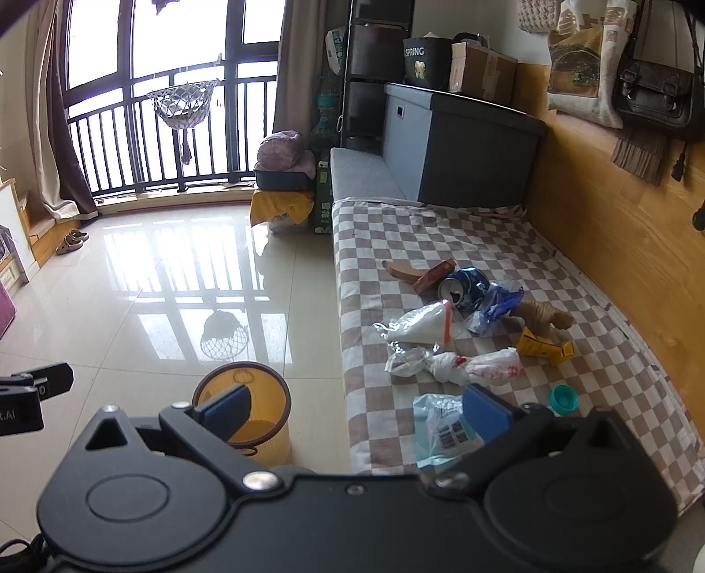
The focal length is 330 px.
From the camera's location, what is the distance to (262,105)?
1.87 m

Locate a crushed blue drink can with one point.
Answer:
[465,284]

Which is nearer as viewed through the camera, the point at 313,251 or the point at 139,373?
the point at 139,373

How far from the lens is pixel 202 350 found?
1.16 meters

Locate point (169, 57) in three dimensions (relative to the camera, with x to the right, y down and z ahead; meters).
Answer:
(-1.337, -1.740, 1.503)

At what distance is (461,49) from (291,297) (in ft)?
4.04

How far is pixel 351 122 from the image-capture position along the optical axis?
142.3 cm

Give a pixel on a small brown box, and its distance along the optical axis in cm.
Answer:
[434, 275], 58.5 cm

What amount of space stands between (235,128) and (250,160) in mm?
279

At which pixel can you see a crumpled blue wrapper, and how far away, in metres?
[495,306], 0.519 metres

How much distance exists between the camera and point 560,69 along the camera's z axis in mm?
513

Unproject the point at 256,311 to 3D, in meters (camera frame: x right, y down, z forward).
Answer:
(-0.444, 0.026, 1.358)

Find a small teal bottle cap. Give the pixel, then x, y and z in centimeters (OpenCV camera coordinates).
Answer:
(563, 397), at (32.7, 14.7, 43.7)

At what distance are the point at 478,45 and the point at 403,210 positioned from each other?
683 millimetres

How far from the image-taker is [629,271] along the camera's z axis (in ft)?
1.77

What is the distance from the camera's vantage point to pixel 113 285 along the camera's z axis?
141.0cm

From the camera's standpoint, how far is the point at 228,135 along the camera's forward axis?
197.5 centimetres

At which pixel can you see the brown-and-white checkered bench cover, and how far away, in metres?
(440, 229), 0.843 metres

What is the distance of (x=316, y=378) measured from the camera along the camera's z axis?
3.661 feet

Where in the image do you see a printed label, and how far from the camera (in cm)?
(436,427), 37.1 cm

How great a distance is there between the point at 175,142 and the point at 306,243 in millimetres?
1335

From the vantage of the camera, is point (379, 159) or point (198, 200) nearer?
point (379, 159)

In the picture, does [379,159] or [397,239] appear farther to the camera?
[379,159]
